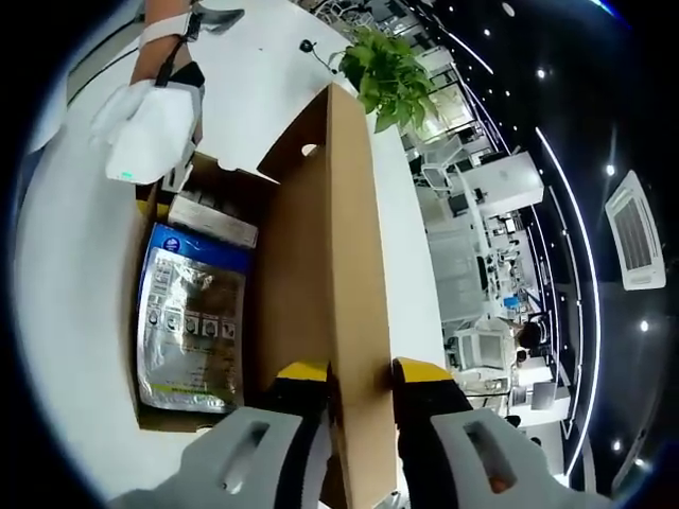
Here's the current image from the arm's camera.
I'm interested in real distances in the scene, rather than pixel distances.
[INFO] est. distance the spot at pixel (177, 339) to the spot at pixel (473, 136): 240 inches
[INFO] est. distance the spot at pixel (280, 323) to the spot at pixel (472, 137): 236 inches
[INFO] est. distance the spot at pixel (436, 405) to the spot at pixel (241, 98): 22 inches
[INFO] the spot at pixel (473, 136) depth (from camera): 170 inches
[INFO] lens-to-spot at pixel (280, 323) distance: 8 inches
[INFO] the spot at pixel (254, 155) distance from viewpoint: 14 inches
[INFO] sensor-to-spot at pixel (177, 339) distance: 6 inches
